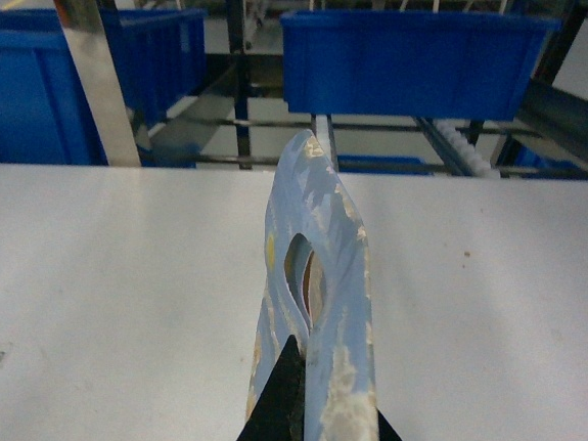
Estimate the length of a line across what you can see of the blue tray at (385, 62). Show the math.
True size ≈ 45.9 cm
Edges: (284, 59), (533, 68)
Size in the image = √((533 − 284)² + (68 − 59)²) = 249 px
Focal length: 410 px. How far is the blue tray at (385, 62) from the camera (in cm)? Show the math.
Distance from the camera = focal length × true size / size in the image = 410 × 45.9 / 249 = 75.6 cm
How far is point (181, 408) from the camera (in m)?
0.260
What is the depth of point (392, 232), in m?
0.374
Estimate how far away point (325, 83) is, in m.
0.791
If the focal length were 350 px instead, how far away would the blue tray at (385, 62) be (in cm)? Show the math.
Distance from the camera = focal length × true size / size in the image = 350 × 45.9 / 249 = 64.5 cm
